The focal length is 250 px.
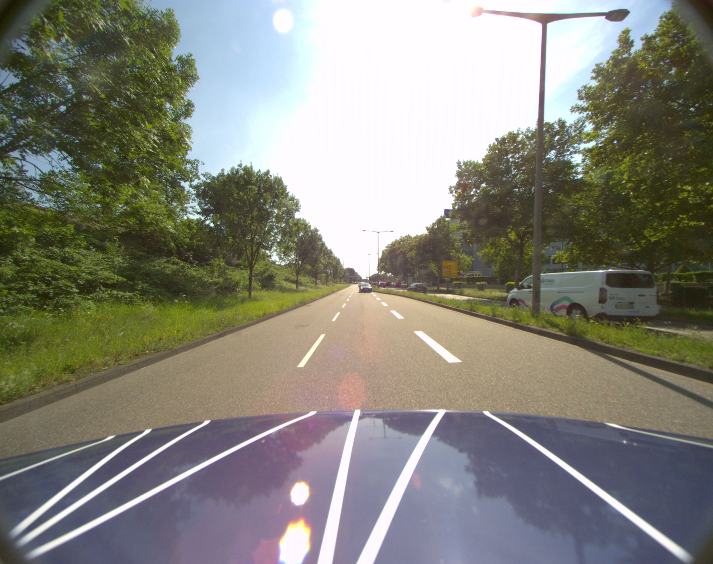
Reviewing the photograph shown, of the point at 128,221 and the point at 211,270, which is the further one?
the point at 211,270

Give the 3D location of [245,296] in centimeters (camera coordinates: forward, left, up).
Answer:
(2032, 914, -92)

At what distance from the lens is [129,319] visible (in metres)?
9.14

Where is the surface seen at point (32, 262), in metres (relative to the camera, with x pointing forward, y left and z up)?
(9.74, 12.64, 0.86)

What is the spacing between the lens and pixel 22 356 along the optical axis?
5.44m

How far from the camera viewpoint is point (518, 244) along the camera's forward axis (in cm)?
2307

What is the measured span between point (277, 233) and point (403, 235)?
64171mm

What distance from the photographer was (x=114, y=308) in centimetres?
993

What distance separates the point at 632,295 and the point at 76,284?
747 inches

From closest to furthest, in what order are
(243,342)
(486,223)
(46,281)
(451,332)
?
(243,342), (451,332), (46,281), (486,223)

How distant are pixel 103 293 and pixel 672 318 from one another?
1931 cm

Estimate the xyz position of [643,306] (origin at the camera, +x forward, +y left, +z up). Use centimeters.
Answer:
(700, -798, -60)

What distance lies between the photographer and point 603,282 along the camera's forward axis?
7.99 metres

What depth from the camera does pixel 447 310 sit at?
13777 mm

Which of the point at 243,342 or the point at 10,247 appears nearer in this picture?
the point at 243,342

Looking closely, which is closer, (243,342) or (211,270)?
(243,342)

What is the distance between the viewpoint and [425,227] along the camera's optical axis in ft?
154

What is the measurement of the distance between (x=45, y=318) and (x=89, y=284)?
2570mm

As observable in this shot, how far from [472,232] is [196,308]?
23625mm

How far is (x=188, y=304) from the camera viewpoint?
11.7 meters

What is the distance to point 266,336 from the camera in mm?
8470

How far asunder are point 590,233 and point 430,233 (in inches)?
1091

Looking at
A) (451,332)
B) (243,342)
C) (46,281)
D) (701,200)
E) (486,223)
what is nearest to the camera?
(243,342)
